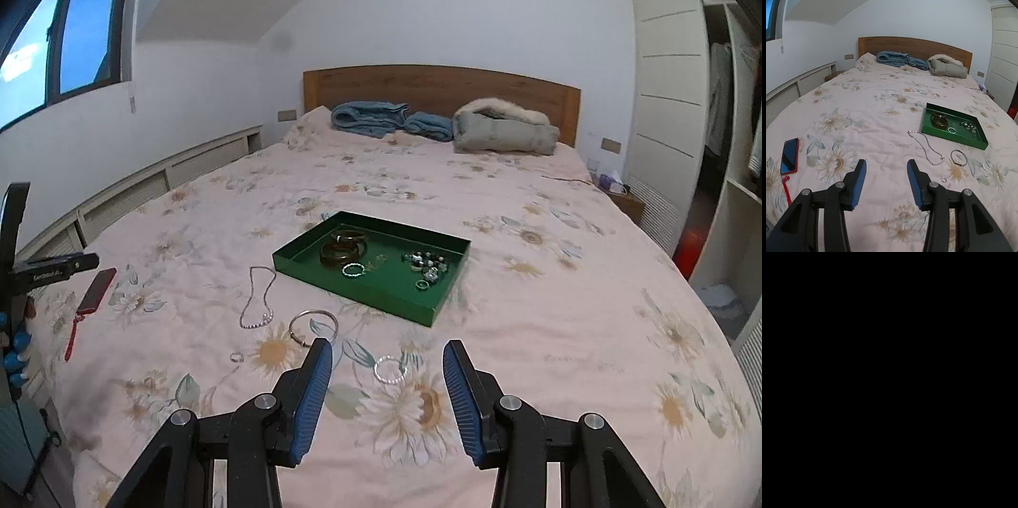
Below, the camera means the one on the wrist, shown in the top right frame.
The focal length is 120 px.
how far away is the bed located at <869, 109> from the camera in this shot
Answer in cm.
about 56.6 centimetres
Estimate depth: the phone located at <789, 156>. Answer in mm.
about 296 millimetres
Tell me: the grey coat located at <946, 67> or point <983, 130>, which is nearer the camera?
point <983, 130>
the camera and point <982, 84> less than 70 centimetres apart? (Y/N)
N
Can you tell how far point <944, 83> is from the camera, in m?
about 1.100 metres
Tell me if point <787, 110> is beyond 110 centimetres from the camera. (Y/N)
N
